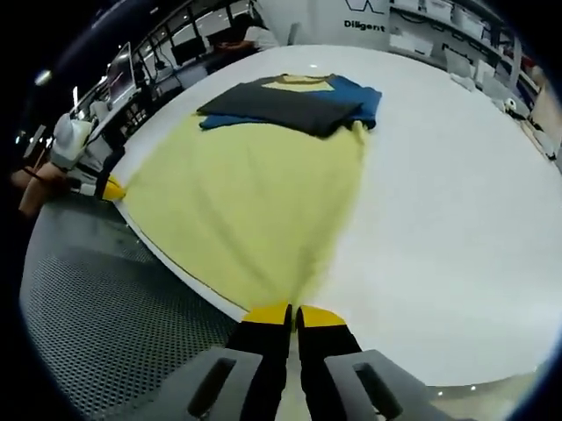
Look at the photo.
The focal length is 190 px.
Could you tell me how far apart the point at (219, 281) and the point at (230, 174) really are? 11.7 cm
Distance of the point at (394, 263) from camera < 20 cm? yep
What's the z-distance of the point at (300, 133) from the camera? 21.6 cm or so.
